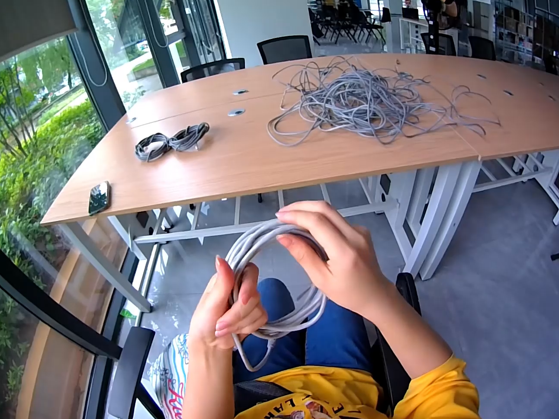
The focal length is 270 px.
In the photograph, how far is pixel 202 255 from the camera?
1.52 meters

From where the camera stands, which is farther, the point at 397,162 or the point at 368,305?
the point at 397,162

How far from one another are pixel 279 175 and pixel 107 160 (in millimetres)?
724

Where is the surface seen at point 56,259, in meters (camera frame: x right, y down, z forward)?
(-1.310, 0.323, 1.153)

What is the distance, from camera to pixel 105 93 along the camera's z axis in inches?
44.87

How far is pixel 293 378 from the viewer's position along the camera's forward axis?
0.45 metres

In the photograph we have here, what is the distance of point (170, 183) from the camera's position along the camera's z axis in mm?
670

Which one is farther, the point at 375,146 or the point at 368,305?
the point at 375,146

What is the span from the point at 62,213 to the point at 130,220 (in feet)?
1.47

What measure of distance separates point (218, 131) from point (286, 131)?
251 mm

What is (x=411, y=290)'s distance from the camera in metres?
0.50

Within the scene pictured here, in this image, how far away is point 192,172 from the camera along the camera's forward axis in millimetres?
700

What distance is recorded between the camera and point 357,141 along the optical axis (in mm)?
698

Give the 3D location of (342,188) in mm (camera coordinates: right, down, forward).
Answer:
(535, -172, 2204)

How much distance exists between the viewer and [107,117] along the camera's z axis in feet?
4.03

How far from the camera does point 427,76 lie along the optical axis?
1016mm

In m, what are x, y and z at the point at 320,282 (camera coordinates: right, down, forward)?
(0.038, 0.065, 0.230)

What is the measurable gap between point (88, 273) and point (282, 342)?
1.26 m

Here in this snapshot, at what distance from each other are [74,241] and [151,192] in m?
0.53

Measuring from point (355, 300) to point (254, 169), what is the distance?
49.7 cm
